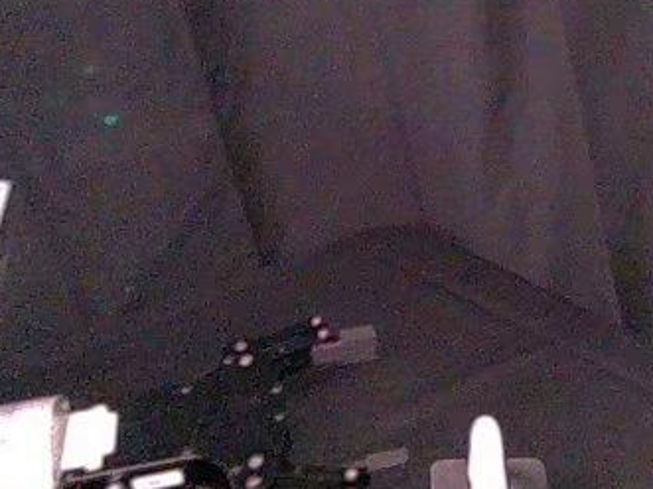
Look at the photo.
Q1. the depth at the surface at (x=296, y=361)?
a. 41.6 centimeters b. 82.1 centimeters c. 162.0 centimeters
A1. a

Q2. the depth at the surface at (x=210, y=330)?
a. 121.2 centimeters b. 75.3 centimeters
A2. b

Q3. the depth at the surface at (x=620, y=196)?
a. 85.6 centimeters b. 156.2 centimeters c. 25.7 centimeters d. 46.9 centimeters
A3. a

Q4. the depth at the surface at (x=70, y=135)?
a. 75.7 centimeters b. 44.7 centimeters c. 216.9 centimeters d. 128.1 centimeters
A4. a

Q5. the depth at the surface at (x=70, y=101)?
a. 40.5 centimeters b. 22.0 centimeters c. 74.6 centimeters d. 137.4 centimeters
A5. c

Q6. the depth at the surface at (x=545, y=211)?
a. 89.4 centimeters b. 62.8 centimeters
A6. a

